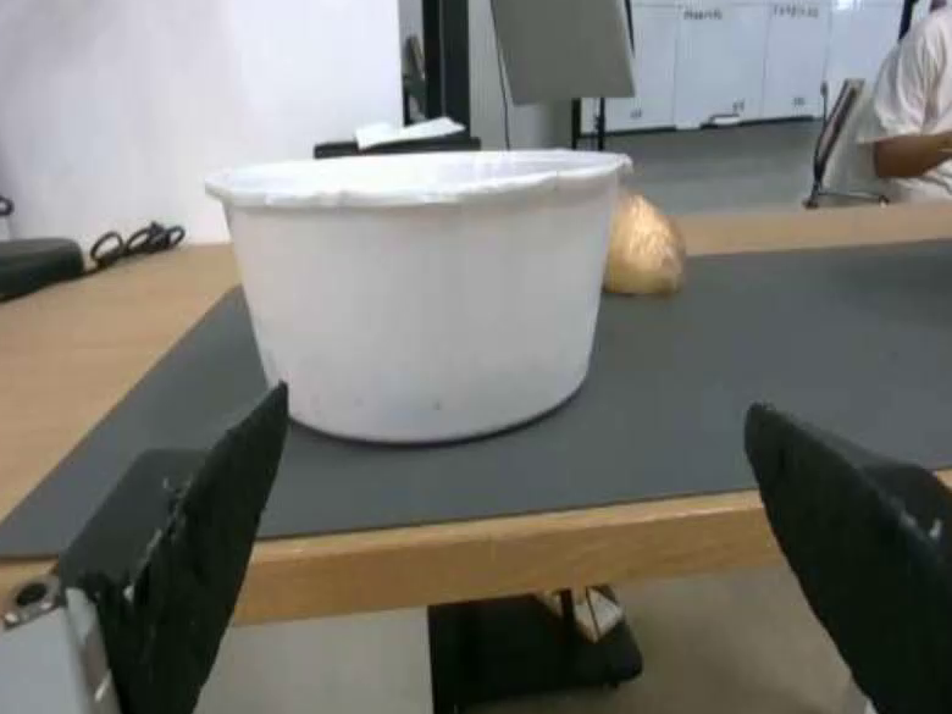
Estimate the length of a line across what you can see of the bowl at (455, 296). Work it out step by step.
Real size ~ 17.8 cm
Opposite edges: (248, 308), (601, 288)
Apparent size = sqrt((601 - 248)**2 + (308 - 288)**2) = 354 px
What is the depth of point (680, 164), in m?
3.070
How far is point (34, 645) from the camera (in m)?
0.071
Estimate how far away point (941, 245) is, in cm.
63.3
